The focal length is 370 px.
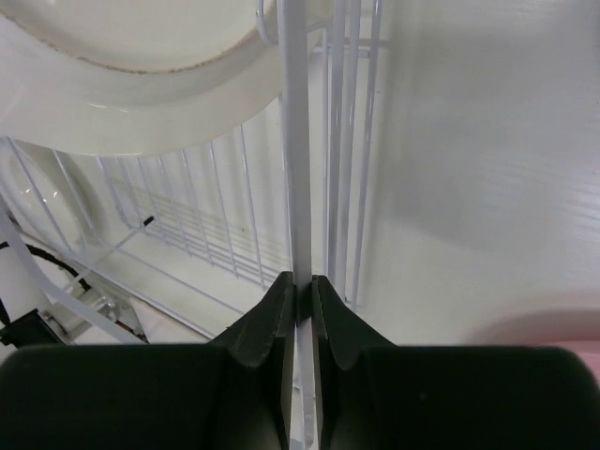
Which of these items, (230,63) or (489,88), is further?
(489,88)

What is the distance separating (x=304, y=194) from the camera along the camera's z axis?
0.348 feet

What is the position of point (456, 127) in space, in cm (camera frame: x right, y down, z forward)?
(7.4, -5.1, 18.1)

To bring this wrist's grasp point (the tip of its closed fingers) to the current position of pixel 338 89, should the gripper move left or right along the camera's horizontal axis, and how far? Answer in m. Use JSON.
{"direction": "right", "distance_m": 0.020}

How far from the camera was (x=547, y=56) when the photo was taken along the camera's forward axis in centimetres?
14.7

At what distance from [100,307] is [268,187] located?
46.1cm

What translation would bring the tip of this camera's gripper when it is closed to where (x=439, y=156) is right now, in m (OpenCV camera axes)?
(0.072, -0.060, 0.045)

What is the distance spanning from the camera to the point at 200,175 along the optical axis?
0.31m

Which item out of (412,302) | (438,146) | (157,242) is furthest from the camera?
(157,242)

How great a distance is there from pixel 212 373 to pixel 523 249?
0.20 metres

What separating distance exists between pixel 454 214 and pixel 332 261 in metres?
0.10

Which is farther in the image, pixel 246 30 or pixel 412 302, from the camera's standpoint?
pixel 412 302

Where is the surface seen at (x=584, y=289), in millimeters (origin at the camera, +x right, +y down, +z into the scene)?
(144, 31, 189)

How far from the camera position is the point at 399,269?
0.25 m

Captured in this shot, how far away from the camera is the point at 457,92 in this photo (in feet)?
0.56

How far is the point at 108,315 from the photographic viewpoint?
595 mm

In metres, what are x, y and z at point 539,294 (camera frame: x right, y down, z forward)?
(0.130, 0.036, 0.204)

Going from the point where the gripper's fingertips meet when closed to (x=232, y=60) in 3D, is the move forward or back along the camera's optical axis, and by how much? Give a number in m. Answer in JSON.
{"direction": "back", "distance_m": 0.022}

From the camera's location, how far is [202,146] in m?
0.29

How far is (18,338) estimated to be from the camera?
0.50 m

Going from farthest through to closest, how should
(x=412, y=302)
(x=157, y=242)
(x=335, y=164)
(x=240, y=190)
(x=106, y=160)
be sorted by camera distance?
(x=157, y=242), (x=106, y=160), (x=240, y=190), (x=412, y=302), (x=335, y=164)

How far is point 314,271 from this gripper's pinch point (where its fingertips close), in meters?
0.15

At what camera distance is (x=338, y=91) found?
202 millimetres

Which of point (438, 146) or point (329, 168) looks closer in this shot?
point (438, 146)

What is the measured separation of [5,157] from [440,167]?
21.47 inches

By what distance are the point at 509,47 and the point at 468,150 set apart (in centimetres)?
4.8

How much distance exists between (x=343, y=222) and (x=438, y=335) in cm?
10.6
